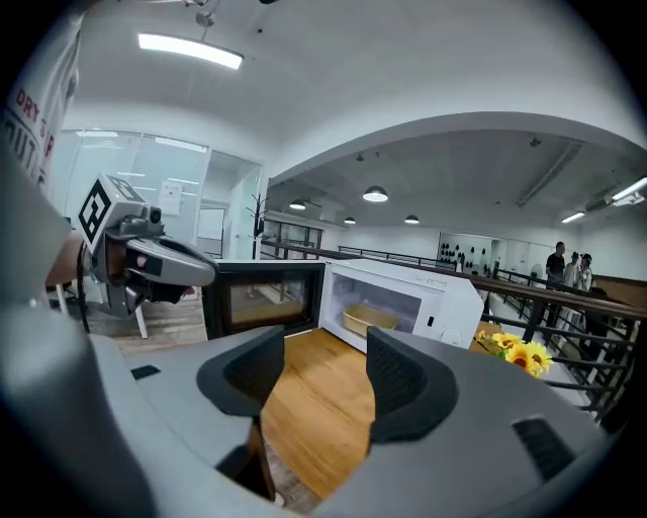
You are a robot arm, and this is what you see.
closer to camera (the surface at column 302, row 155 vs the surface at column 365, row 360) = the surface at column 365, row 360
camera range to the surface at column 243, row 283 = 34.9 centimetres
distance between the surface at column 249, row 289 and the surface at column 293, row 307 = 15.1 centimetres
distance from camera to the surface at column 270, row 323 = 41.3 centimetres
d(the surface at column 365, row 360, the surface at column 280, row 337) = 40.6 centimetres
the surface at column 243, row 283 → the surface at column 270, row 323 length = 15.0 centimetres
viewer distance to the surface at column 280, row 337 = 8.7 centimetres
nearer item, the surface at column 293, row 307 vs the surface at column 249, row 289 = the surface at column 249, row 289
